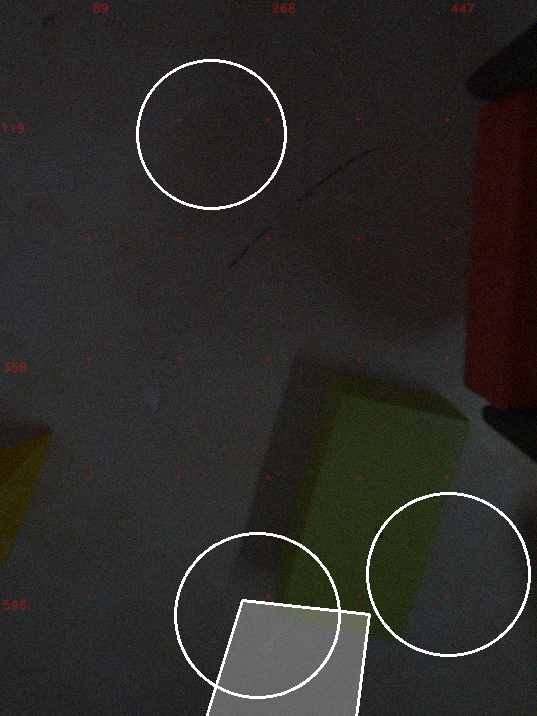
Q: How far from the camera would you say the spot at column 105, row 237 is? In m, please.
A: 0.118 m
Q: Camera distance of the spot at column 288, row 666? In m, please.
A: 0.156 m
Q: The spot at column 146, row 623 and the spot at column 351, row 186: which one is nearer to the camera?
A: The spot at column 351, row 186
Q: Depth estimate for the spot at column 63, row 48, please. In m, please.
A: 0.104 m
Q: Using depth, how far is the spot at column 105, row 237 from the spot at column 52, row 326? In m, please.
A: 0.029 m
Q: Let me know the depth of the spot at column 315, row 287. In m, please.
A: 0.122 m
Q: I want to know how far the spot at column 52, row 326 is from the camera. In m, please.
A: 0.126 m
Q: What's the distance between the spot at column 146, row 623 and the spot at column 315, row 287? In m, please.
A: 0.110 m
